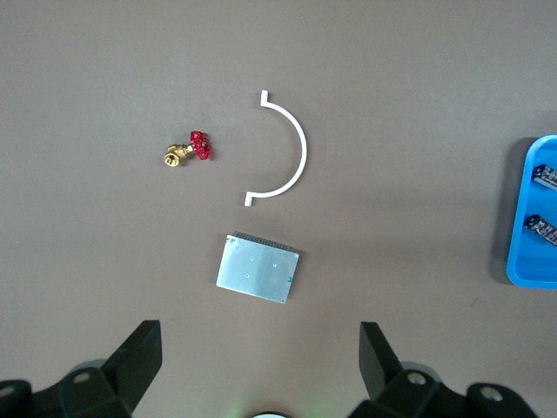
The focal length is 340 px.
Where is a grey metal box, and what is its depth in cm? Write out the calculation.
Location: (258, 266)
Edges: (222, 257), (293, 276)
Size in the image = √((293 − 222)² + (276 − 257)²) = 73 px
True size ≈ 13.1 cm
Distance from the camera = focal length × true size / size in the image = 340 × 13.1 / 73 = 61.0 cm
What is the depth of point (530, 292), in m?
0.623
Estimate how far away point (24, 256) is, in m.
0.655
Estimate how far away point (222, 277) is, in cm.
60.5
